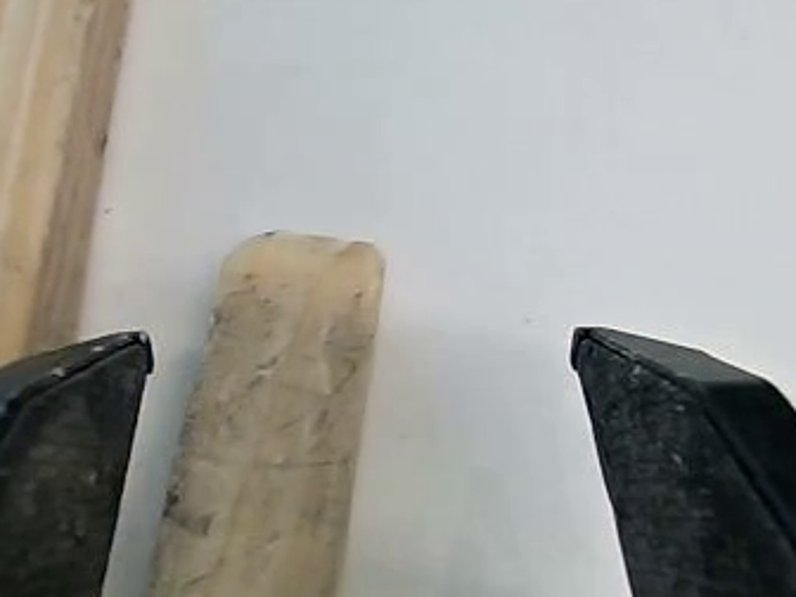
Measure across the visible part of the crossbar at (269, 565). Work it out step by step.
Real size ~ 2.6 cm
Edges: (157, 546), (339, 577)
Size in the image = sqrt((339 - 157)**2 + (577 - 546)**2) = 185 px
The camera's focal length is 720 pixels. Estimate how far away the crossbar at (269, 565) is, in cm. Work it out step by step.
Depth = focal length * real size / size in the image = 720 * 2.6 / 185 = 10.1 cm
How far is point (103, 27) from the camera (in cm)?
13.7
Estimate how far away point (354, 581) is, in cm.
11.2
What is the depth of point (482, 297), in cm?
12.7
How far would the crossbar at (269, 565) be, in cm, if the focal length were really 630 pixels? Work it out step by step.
Depth = focal length * real size / size in the image = 630 * 2.6 / 185 = 8.9 cm
